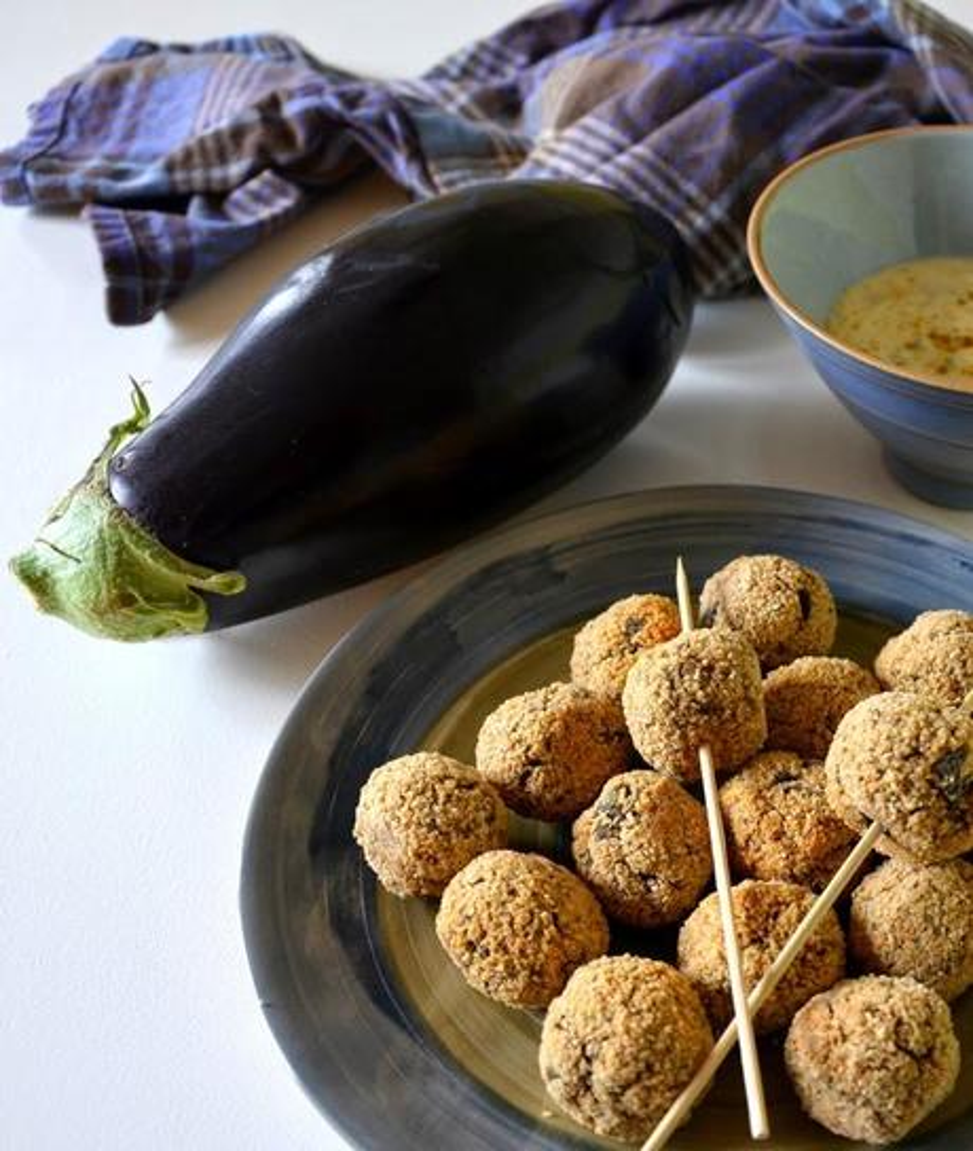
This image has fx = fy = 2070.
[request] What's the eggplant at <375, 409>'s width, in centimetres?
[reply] About 9.4 centimetres across.
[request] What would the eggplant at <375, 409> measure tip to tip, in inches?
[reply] Looks like 8.7 inches.
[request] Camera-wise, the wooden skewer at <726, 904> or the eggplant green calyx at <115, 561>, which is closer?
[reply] That's the wooden skewer.
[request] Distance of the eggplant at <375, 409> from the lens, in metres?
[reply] Approximately 0.615 metres.
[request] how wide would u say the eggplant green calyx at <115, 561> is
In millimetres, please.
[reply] Approximately 50 millimetres.
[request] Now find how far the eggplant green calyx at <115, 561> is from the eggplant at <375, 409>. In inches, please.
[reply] It's about 3.5 inches.
